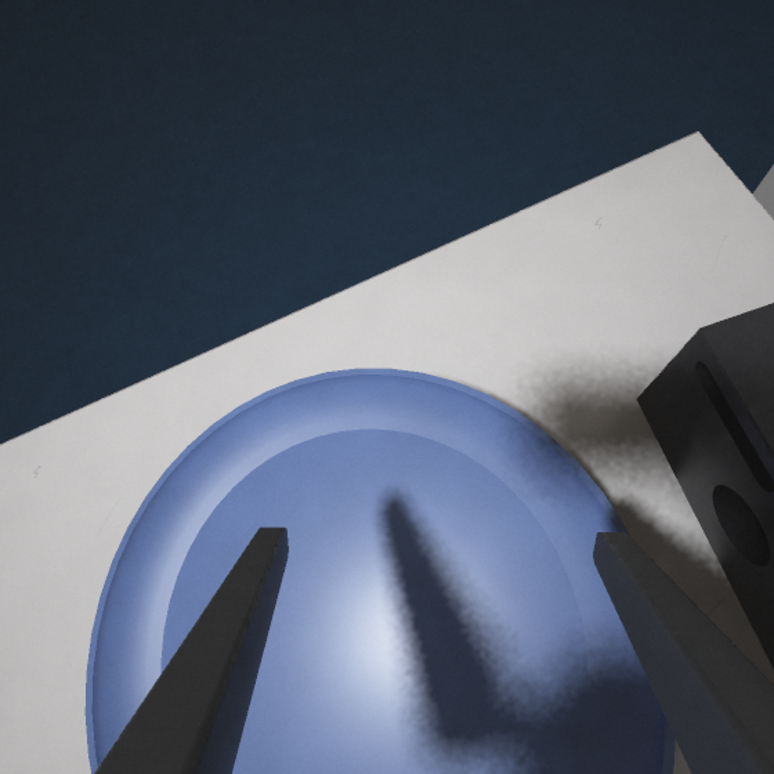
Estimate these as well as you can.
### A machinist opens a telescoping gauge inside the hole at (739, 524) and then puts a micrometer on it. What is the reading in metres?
around 0.021 meters

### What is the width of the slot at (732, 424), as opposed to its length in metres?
around 0.006 meters

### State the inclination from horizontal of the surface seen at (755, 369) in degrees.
around 0°

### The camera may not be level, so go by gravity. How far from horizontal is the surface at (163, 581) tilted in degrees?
around 22°

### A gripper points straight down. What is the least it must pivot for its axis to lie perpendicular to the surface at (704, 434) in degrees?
around 90°

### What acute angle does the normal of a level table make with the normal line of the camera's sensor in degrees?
around 22°

